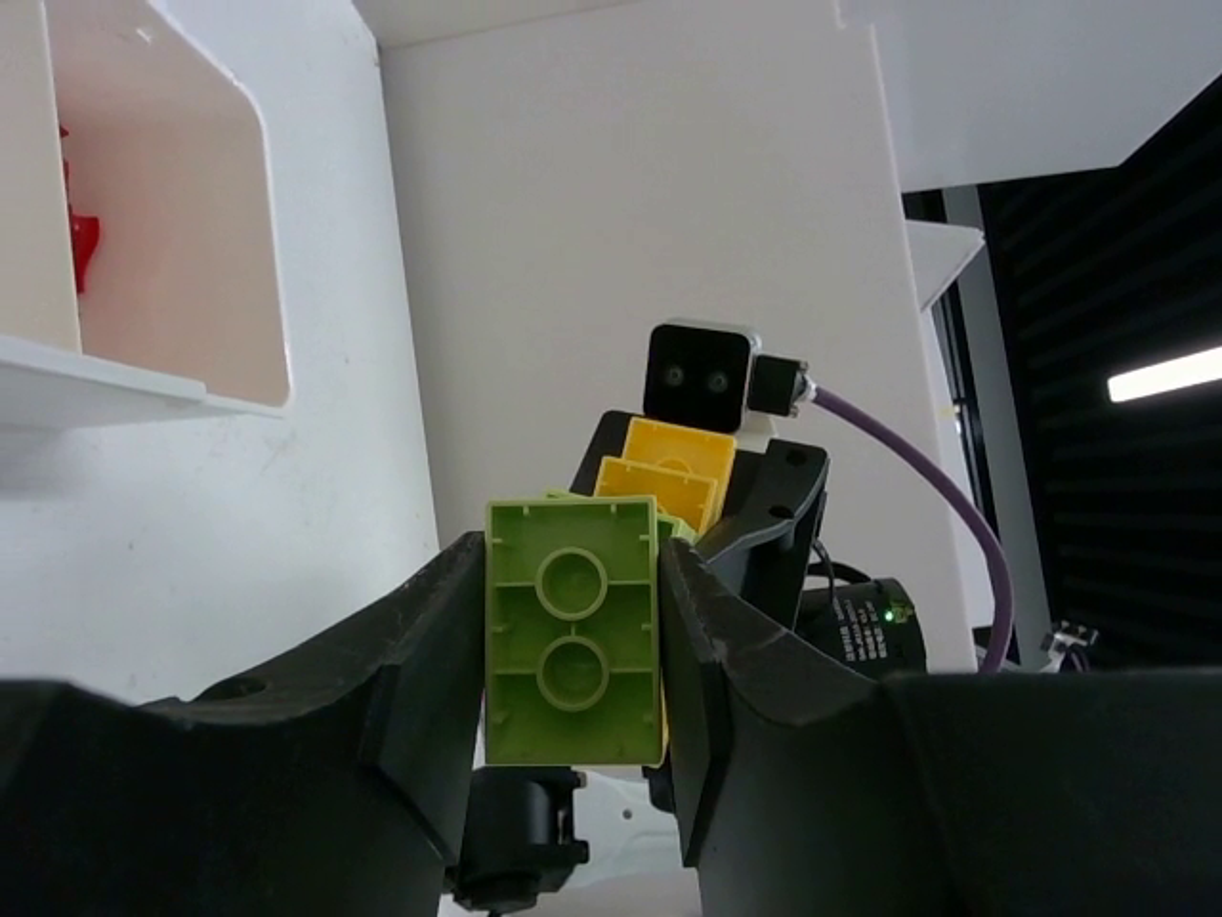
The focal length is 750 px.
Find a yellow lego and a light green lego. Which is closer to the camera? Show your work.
Yellow lego: pixel (684, 449), depth ≈ 22.2 cm
Light green lego: pixel (575, 696), depth ≈ 12.7 cm
Depths: 12.7 < 22.2
Closer: light green lego
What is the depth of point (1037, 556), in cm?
302.6
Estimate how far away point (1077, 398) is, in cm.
286.1
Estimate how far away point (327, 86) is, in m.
0.645
